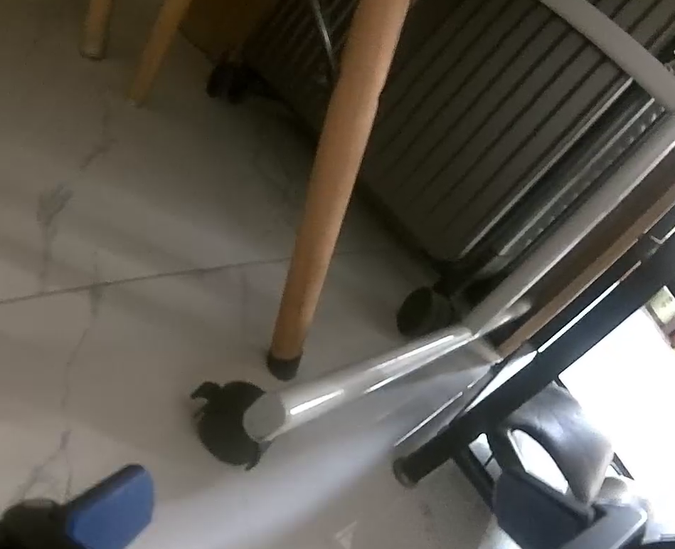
Is distance camera to point (218, 361) smaller than 31 inches?
1. Yes 2. No
1
What is the depth value of point (295, 265)?
1. 24 inches 2. 43 inches 3. 13 inches
3
How far does the camera sit from point (594, 249)?
1. 13 inches 2. 22 inches
2
Camera-wise, point (672, 3) or point (184, 102), which is closer?
1. point (672, 3) 2. point (184, 102)
1
depth check: point (358, 58) beyond point (77, 282)?
1. No 2. Yes
1
Roughly how far is point (672, 3) from point (218, 361) in the actual scene?
1. 19 inches 2. 29 inches
1
